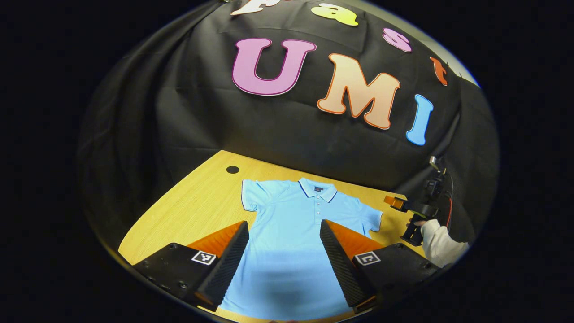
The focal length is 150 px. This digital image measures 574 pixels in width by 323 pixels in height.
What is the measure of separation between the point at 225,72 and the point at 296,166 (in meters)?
0.576

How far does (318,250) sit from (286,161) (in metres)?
0.441

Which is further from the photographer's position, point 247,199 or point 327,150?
point 327,150

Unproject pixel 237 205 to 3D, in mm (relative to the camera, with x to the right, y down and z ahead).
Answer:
(-145, 136, 387)

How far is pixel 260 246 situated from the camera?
28.4cm

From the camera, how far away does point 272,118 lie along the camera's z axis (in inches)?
21.34

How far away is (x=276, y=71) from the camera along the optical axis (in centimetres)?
42.7

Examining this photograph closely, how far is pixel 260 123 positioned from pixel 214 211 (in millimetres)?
415

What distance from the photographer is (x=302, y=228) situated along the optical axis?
360 millimetres

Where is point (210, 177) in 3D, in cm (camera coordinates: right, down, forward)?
(-27.0, 5.1, 45.8)

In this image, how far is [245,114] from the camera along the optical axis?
0.543m

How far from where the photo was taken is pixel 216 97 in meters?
0.501

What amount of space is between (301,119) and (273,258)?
1.725ft

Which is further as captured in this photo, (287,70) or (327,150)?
(327,150)

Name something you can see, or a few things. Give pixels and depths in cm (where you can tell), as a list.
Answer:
- light blue polo shirt (291, 233): 33.9 cm
- wooden table (206, 206): 34.6 cm
- white sleeve (437, 242)

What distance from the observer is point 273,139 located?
592 millimetres

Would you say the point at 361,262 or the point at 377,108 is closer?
the point at 361,262

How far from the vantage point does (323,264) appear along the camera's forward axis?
0.259m
